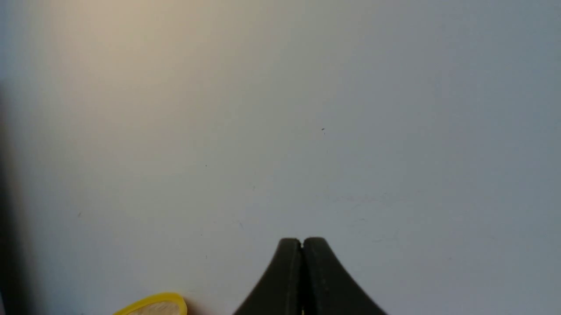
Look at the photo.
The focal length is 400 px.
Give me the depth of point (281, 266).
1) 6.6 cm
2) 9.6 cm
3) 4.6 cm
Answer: 2
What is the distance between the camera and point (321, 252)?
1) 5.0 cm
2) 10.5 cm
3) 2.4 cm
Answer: 2
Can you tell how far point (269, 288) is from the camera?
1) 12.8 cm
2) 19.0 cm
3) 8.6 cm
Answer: 3
